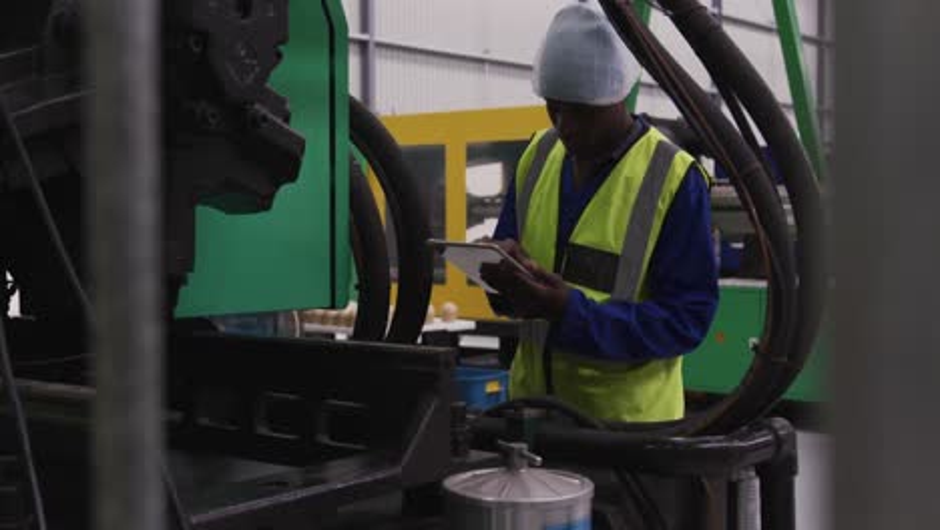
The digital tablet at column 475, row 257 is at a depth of 11.4 feet.
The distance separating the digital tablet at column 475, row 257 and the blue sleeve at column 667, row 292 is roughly 1.3 feet.
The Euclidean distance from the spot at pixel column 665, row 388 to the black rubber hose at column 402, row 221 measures 2.2 feet.
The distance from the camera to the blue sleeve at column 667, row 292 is 11.4 feet.
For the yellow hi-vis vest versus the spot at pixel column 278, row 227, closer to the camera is the spot at pixel column 278, row 227.
